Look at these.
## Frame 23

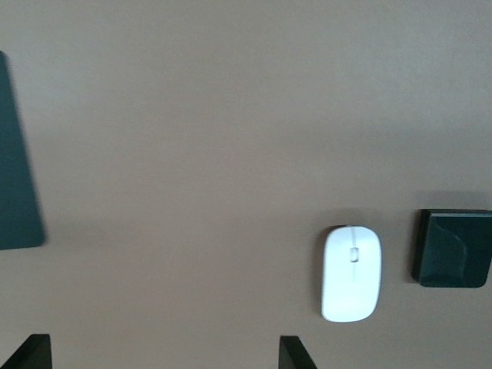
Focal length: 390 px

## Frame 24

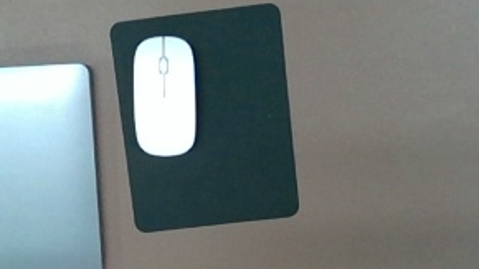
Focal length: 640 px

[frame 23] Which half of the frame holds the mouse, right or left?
right
